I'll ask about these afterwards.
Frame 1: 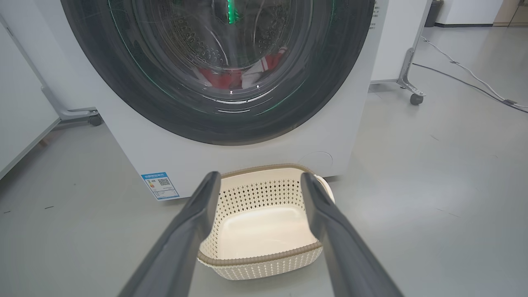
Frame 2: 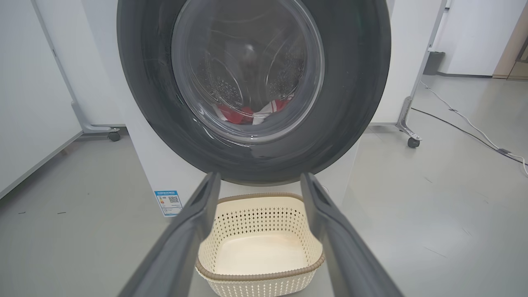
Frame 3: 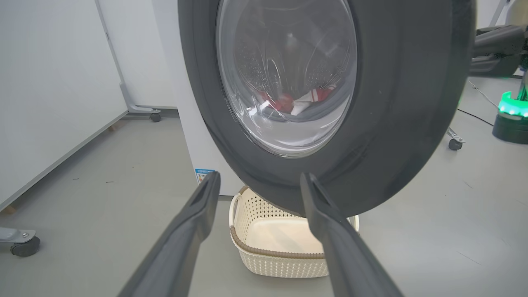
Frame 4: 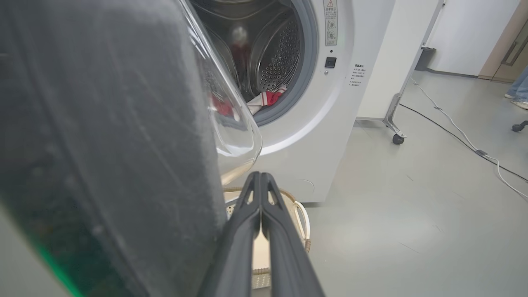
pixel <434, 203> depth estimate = 0.752 metres
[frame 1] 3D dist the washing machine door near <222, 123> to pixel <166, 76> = 0.136 metres
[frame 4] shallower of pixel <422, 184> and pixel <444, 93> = pixel <422, 184>
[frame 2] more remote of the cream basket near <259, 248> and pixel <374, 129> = pixel <374, 129>
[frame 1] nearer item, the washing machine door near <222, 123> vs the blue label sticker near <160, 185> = the washing machine door
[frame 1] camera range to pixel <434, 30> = 2.311 metres
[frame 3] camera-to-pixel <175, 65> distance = 0.455 metres
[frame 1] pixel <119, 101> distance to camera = 0.395 metres
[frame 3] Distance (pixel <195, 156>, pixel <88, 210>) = 0.435 metres
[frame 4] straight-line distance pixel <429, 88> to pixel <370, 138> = 1.548 metres
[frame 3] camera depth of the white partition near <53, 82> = 0.755 metres
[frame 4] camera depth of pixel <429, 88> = 2.023 metres
